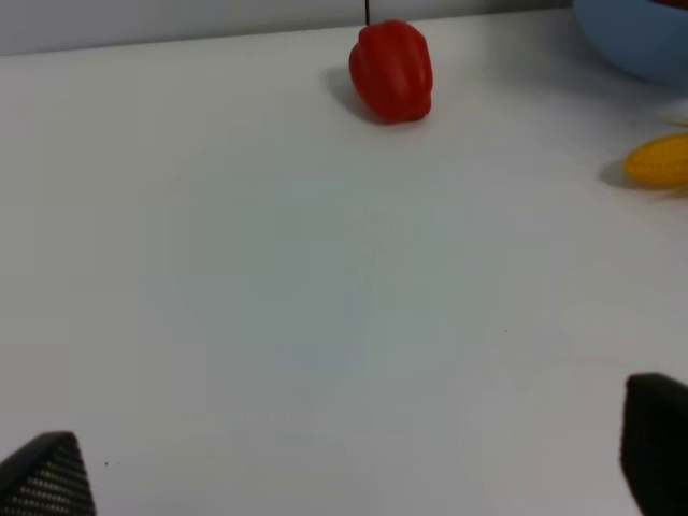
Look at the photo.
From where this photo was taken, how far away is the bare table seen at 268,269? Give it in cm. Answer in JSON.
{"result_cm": 46}

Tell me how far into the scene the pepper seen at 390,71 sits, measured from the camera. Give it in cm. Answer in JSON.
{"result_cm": 53}

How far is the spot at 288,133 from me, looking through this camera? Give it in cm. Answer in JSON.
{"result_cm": 56}

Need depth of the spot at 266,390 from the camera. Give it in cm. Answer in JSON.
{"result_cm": 40}

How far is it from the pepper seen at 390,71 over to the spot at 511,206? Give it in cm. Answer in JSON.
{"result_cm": 15}

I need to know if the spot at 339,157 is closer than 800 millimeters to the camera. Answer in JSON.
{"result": true}

